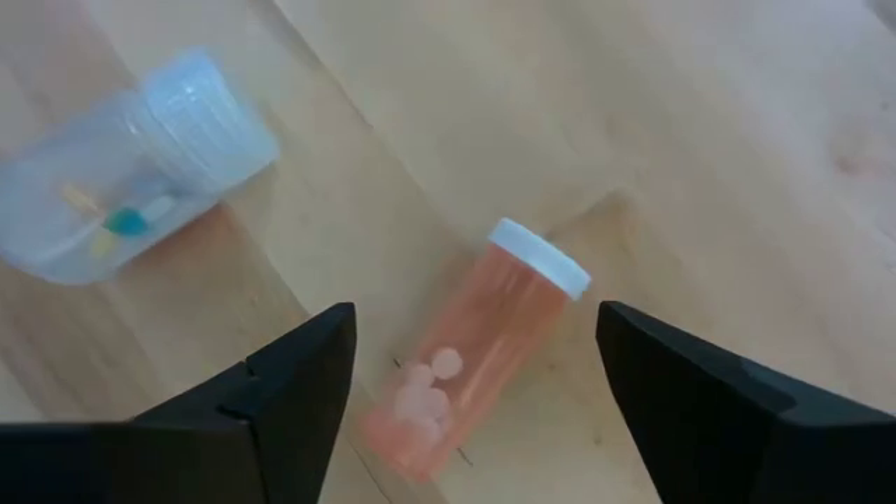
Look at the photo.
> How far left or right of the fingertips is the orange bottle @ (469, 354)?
0.5 cm left
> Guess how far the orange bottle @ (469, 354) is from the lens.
11.2 cm
